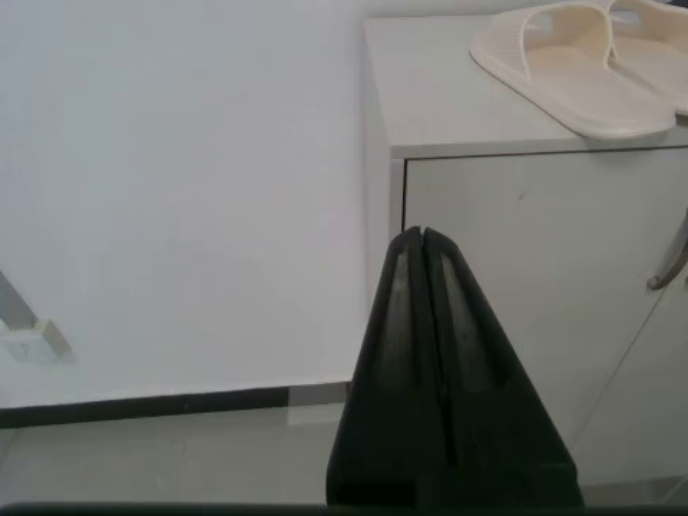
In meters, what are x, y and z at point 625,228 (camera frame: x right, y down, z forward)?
(0.233, -0.025, 0.371)

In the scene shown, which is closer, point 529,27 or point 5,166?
point 529,27

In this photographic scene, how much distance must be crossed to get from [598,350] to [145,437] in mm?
915

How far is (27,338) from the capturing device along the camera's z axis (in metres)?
0.830

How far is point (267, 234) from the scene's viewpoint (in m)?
0.736

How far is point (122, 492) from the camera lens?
0.928 metres

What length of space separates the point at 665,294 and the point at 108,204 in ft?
2.319

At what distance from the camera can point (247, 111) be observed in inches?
24.11

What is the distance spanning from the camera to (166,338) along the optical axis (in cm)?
88.8

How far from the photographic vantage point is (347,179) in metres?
0.676

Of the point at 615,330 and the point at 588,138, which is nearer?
the point at 588,138

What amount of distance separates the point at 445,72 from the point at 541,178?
13.8 centimetres

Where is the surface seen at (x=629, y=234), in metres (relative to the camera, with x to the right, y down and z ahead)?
(0.239, -0.020, 0.375)

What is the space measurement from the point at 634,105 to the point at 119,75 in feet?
1.810

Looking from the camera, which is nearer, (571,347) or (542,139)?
(542,139)

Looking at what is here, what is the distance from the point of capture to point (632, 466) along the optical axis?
2.425 feet

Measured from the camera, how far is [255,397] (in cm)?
102.4
